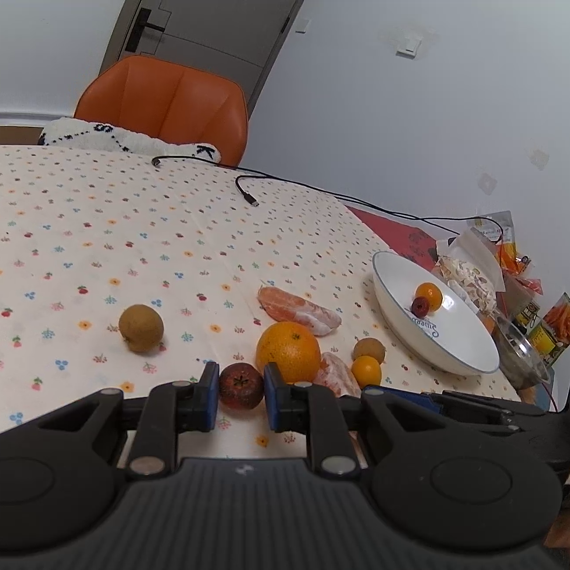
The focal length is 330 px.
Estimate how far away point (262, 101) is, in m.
1.590
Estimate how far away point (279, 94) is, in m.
1.480
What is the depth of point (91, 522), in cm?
4.1
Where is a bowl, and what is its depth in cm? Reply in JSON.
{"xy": [452, 339], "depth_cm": 35.6}
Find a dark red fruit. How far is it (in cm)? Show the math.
Position in the image: (240, 380)
Endpoints: (241, 362), (241, 409)
Size in pixels = 409 - 362 = 47 px
Physical size ≈ 2.2 cm
Depth = focal length × physical size / size in pixels = 330 × 2.2 / 47 = 15.4 cm
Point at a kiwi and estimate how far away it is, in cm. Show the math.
Position in the image: (140, 323)
Endpoints: (129, 306), (153, 348)
Size in pixels = √((153 - 129)² + (348 - 306)²) = 48 px
Physical size ≈ 2.7 cm
Depth = focal length × physical size / size in pixels = 330 × 2.7 / 48 = 18.6 cm
